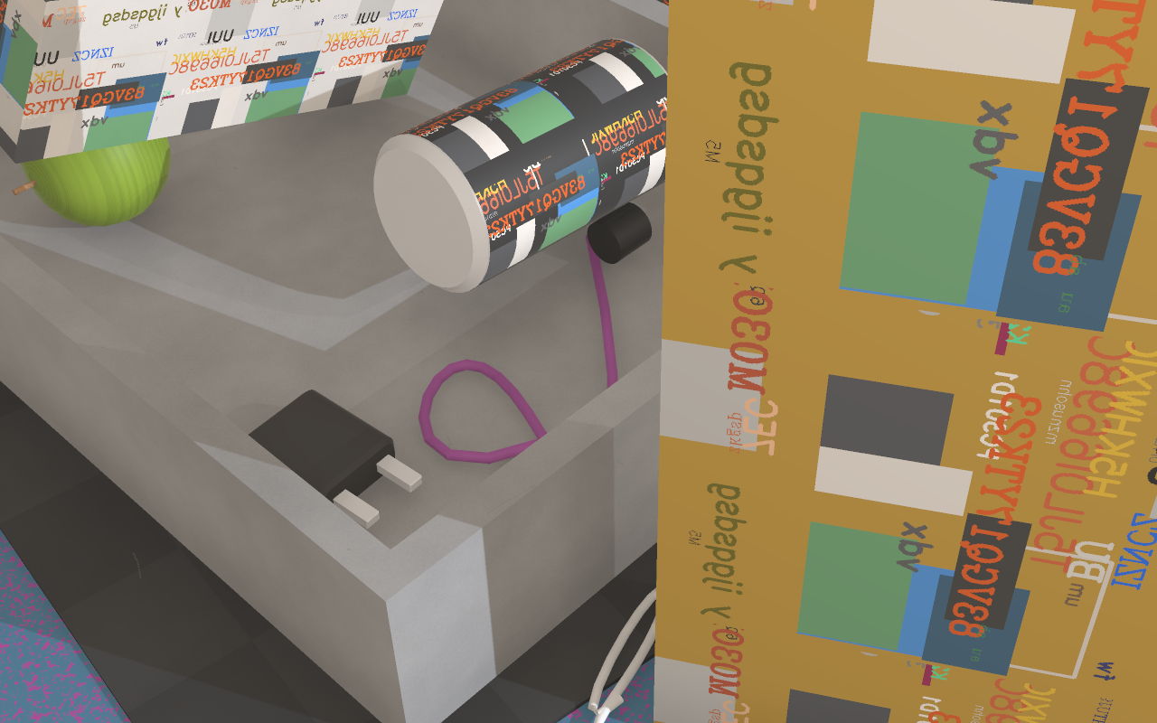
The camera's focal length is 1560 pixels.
Comparing the charger located at (333, 453) and point (50, 248), the smaller distance from the camera belongs to the charger located at (333, 453).
Comparing point (1019, 414) and the can located at (524, 164), the smaller distance from the camera belongs to point (1019, 414).
Comparing point (145, 180) and point (815, 531), the smaller distance from the camera belongs to point (815, 531).
Comparing point (984, 150) and point (815, 390), the smaller distance from the camera belongs to point (984, 150).
In camera coordinates, point (106, 632) has a depth of 535 mm.
In the real scene, point (145, 180) and the can located at (524, 164) are separated by 180 mm, point to point.
The vector from point (1019, 414) to the charger located at (333, 453) has a length of 275 mm.
